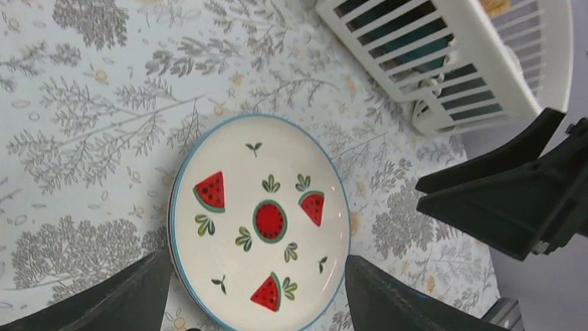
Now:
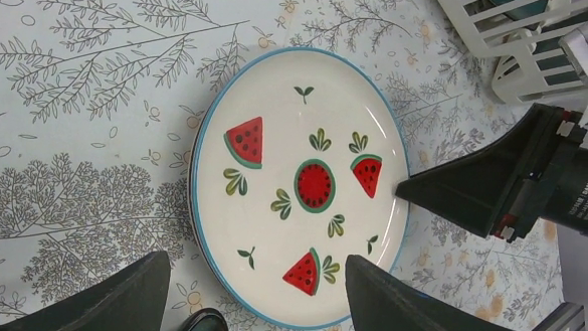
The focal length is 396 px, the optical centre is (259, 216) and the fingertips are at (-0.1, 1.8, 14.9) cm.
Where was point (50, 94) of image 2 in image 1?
[54, 170]
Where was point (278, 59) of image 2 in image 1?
[231, 125]
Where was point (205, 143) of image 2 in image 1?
[179, 196]
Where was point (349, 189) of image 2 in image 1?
[299, 221]
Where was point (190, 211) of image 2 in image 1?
[171, 252]
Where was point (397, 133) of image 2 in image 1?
[333, 171]
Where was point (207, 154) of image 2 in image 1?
[181, 205]
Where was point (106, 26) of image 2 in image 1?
[93, 113]
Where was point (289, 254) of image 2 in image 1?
[254, 279]
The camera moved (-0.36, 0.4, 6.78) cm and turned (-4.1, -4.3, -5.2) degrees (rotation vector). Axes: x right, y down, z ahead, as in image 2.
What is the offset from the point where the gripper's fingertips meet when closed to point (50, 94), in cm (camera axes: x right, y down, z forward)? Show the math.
Same point in image 1: (54, 170)
Lens distortion: small
Without the rotation = (54, 170) rotated by (4.1, 4.3, 5.2) degrees = (94, 126)
Parallax in x = 94 - 50 = 44 px
Pixels from centre = 94 - 259 = -165 px
Depth = (focal length × move right - pixels from centre × move ahead) / parallax = (396 × (-0.36) - (-165) × 6.78) / 44 = (-142.56 - (-1118.7)) / 44 = 976.14 / 44 = 22.2 cm
Right of the camera ≈ -11.9 cm
Down from the camera ≈ -6.9 cm
From the fingertips = (right, down, depth) - fingertips = (-11.9, -6.9, 22.2) - (-0.1, 1.8, 14.9) = (-11.8, -8.7, 7.3) cm
Is that point where the fingertips would close? no
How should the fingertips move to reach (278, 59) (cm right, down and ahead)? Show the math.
Same point in image 1: (231, 125)
Lens distortion: small
Without the rotation = (231, 125) rotated by (4.1, 4.3, 5.2) degrees = (270, 94)
Parallax in y = 94 - 59 = 35 px
Pixels from centre = 94 - 216 = -122 px
Depth = (focal length × move down - pixels from centre × move ahead) / parallax = (396 × 0.4 - (-122) × 6.78) / 35 = (158.4 - (-827.16)) / 35 = 985.56 / 35 = 28.2 cm
Right of the camera = (x - centre x) × depth / focal length = (278 - 259) × 28.2 / 396 = 1.4 cm
Down from the camera = (y - centre y) × depth / focal length = (59 - 216) × 28.2 / 396 = -11.2 cm
From the fingertips = (right, down, depth) - fingertips = (1.4, -11.2, 28.2) - (-0.1, 1.8, 14.9) = (1.5, -13.0, 13.3) cm
Is that point where the fingertips would close? no
